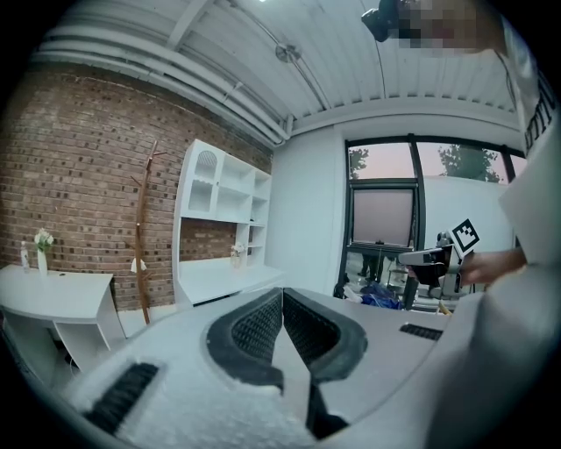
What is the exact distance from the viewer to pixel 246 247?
1.414 m

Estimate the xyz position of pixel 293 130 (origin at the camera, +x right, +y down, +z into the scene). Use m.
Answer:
(0.187, -1.456, 1.779)

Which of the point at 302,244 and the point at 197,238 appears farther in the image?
the point at 302,244

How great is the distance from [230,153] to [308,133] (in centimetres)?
119.3

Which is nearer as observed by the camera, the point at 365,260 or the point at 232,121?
the point at 232,121

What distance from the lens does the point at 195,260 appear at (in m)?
1.233

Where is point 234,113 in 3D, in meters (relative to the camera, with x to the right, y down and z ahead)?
(-0.548, -1.313, 1.242)

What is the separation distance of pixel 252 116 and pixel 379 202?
6.379 ft

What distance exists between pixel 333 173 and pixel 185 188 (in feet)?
5.164

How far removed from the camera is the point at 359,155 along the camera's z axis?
1596mm

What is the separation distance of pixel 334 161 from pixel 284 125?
0.991 metres

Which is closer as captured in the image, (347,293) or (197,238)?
(197,238)

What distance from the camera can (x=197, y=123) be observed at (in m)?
1.088

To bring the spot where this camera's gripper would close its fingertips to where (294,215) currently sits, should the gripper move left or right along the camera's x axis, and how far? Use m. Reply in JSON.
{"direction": "right", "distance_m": 0.170}

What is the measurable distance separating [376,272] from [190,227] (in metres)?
2.342

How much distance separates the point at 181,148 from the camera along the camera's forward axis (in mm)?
1020

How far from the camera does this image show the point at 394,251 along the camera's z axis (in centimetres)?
129.0

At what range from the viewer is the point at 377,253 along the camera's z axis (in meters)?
1.397

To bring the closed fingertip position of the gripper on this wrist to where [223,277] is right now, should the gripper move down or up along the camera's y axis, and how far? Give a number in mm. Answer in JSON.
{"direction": "down", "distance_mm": 418}

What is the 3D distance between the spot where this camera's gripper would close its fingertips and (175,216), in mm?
1233

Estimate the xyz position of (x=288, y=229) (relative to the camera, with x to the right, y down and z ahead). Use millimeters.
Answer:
(108, 63, 1830)

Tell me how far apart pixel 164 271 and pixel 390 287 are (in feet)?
8.836

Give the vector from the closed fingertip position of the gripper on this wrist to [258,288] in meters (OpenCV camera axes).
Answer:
(-0.209, 0.503, 0.980)

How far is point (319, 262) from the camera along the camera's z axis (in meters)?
1.542

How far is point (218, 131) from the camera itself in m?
1.304
